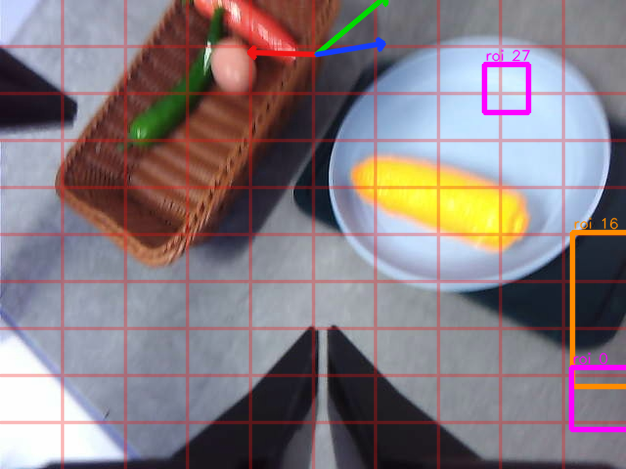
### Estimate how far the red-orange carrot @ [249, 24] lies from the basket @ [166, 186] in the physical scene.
181 millimeters.

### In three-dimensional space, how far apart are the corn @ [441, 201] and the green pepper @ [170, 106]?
302 millimeters.

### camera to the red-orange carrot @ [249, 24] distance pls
433 millimeters.

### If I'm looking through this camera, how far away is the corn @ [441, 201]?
308 millimeters.

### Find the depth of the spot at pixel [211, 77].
465 millimeters.

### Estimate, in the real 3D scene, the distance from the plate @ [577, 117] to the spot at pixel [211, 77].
343 millimeters.

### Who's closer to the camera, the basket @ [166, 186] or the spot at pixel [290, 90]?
The spot at pixel [290, 90].

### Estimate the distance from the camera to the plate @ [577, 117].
318 millimeters.

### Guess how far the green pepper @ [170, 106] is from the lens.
456 millimeters.

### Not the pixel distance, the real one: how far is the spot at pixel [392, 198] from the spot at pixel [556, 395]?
169 millimeters.

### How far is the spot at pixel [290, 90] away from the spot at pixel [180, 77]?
173 millimeters.

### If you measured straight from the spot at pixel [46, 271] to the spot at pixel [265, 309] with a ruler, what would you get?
282 millimeters.

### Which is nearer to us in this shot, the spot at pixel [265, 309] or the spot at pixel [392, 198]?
The spot at pixel [392, 198].

